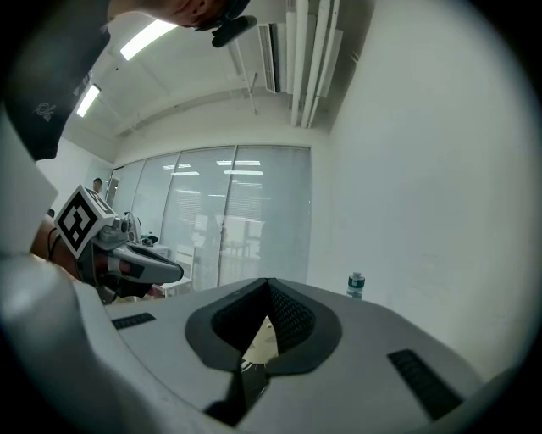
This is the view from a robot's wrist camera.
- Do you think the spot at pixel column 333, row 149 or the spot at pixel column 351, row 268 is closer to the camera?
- The spot at pixel column 351, row 268
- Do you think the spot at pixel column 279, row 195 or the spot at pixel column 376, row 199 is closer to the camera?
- The spot at pixel column 376, row 199
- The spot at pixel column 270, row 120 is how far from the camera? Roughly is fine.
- 1.8 meters
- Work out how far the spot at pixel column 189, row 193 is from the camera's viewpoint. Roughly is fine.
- 1.7 meters
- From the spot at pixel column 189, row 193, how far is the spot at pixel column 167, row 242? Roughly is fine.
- 0.9 meters
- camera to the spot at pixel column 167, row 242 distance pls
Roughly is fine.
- 1.7 meters
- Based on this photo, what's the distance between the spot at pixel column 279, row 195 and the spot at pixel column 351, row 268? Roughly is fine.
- 1.1 meters
